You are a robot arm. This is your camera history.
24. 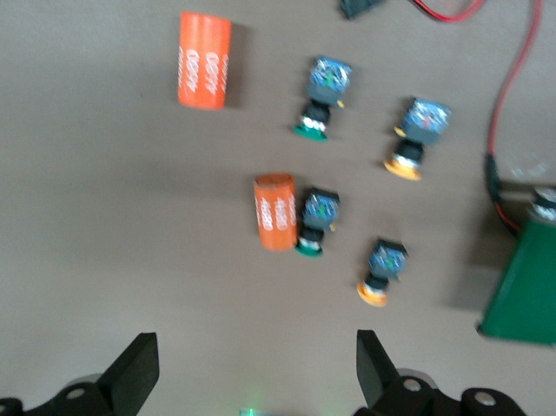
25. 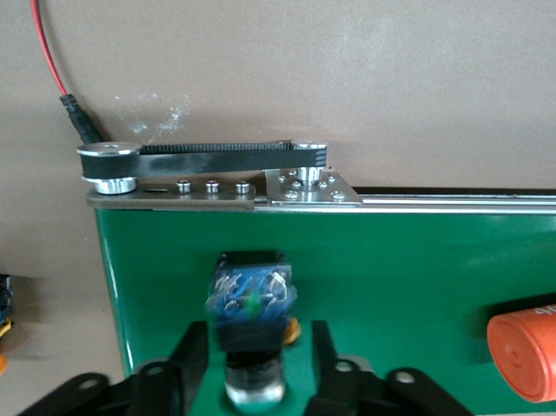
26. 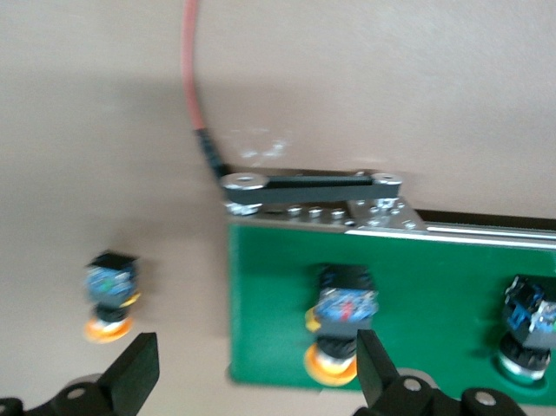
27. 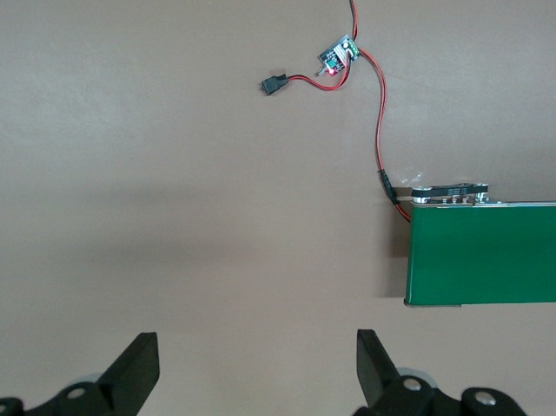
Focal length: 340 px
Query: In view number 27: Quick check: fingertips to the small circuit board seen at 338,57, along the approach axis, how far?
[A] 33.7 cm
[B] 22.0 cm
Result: [A]
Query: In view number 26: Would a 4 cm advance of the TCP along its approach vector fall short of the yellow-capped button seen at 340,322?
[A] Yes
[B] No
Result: [A]
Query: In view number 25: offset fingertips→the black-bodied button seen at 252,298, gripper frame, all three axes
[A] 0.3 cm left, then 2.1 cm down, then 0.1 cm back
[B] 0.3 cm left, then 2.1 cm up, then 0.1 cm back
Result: [B]
